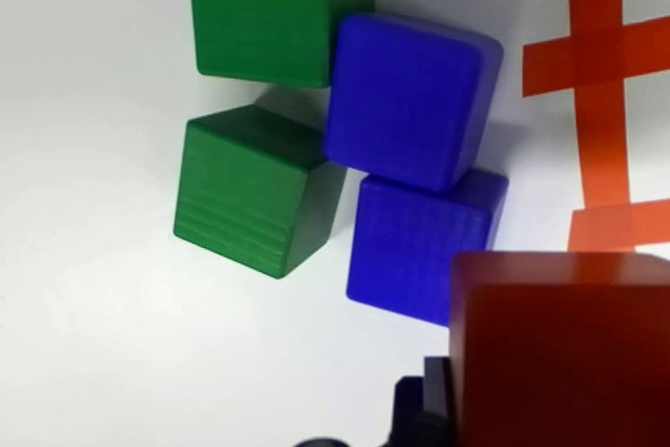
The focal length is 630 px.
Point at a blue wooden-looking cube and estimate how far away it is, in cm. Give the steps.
Location: (415, 76)
Edges: (387, 177), (426, 22)
Apparent size = sqrt((426 - 387)^2 + (177 - 22)^2) = 160 px
Physical size: about 5.1 cm
Depth = focal length * physical size / apparent size = 630 * 5.1 / 160 = 20.1 cm
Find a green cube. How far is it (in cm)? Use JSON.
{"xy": [259, 177], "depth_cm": 23.4}
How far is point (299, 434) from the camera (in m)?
0.35
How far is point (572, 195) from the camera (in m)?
0.26
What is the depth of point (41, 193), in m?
0.33
